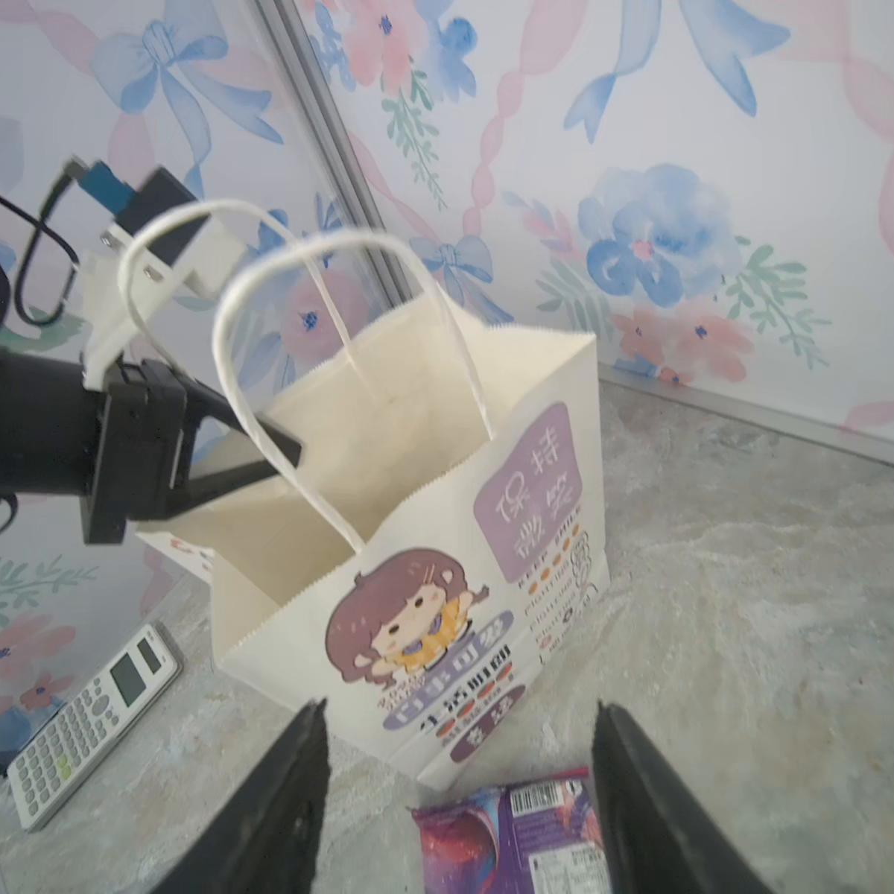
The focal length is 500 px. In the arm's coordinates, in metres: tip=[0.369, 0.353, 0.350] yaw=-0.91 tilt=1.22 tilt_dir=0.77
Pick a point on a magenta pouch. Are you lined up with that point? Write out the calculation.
Magenta pouch: at (512, 839)
Going straight down, the gripper lands at: (608, 884)
Gap right in the picture ≈ -0.057 m
Gap up in the picture ≈ 0.020 m
Picture right, in the arm's axes = (cos(yaw), sin(yaw)) = (cos(-0.91), sin(-0.91)) = (0.614, -0.790)
Picture up, in the arm's axes = (-sin(yaw), cos(yaw)) = (0.790, 0.614)
Move = gap right × picture right + gap up × picture up = -0.057 × (0.614, -0.790) + 0.020 × (0.790, 0.614) = (-0.019, 0.057) m
New position = tip + move = (0.369, 0.353) + (-0.019, 0.057) = (0.350, 0.410) m
Distance to move = √((-0.019)² + 0.057²) = 0.060 m
Lined up (within 0.02 m)? 0.060 ≥ 0.02, so no
